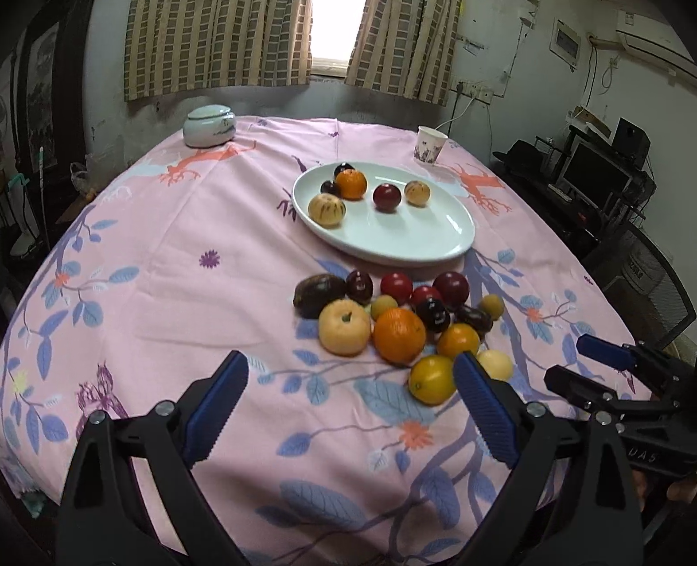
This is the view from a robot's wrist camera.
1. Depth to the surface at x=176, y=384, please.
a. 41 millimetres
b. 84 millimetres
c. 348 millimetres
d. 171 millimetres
d
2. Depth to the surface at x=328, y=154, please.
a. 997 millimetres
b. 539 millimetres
b
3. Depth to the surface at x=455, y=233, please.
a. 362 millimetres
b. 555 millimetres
a
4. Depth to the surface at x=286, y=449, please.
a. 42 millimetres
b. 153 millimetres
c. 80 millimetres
b
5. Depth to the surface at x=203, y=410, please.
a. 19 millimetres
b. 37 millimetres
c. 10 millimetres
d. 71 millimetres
d
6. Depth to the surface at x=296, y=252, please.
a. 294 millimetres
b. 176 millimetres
a
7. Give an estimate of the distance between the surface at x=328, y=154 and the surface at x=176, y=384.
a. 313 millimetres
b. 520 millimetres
b
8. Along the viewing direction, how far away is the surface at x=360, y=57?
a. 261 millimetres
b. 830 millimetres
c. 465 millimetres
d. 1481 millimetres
b
